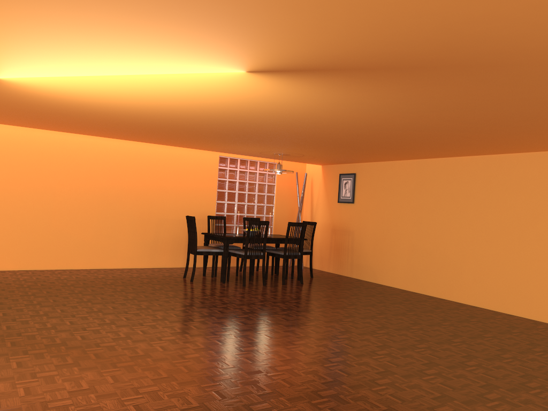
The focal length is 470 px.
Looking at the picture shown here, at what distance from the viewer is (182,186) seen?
6978mm

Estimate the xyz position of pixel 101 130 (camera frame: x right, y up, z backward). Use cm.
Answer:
(-195, 84, -536)

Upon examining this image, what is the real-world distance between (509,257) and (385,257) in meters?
1.78

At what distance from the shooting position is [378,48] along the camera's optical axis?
212 cm

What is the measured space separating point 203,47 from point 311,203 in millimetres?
5872

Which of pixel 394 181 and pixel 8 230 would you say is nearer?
pixel 8 230

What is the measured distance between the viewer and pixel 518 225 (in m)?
5.01

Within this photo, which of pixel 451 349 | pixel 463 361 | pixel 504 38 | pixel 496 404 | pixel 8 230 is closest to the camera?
pixel 504 38

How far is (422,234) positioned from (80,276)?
4245 mm

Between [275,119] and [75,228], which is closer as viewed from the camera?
[275,119]

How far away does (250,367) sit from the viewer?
2.86 meters

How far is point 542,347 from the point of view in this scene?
3.76 meters

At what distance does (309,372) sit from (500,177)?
11.6ft

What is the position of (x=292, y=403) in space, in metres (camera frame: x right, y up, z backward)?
(0.10, -0.99, -2.38)

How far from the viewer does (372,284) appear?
6.49 meters

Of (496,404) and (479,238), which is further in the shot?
(479,238)

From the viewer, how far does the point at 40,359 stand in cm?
278

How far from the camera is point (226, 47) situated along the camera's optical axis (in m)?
2.25

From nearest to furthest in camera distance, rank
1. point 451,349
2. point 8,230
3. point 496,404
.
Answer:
1. point 496,404
2. point 451,349
3. point 8,230

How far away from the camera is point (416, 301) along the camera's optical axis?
17.9 feet

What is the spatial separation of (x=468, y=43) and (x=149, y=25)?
1350 mm

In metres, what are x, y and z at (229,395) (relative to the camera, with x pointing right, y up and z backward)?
(-0.23, -0.97, -2.43)

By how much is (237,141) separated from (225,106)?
6.19 feet
